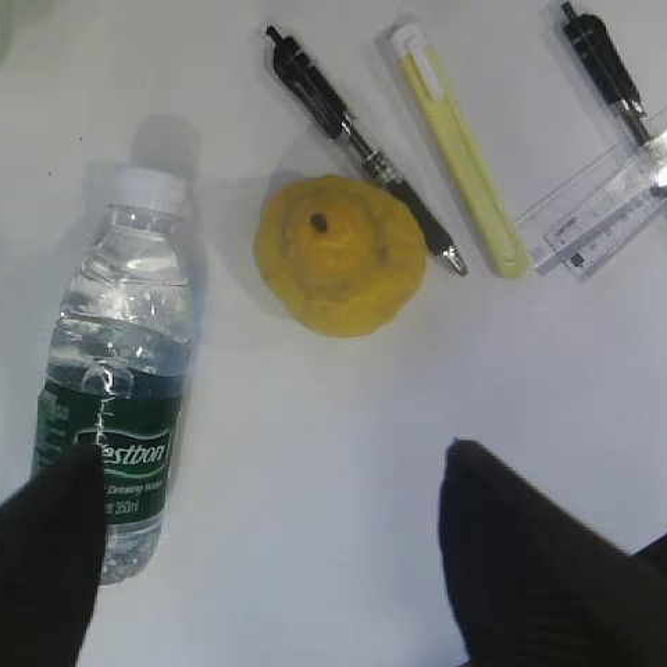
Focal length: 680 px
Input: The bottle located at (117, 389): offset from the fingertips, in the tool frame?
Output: left by 6.2cm, down by 5.7cm and forward by 14.6cm
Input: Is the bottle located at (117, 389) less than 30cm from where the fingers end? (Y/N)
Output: Y
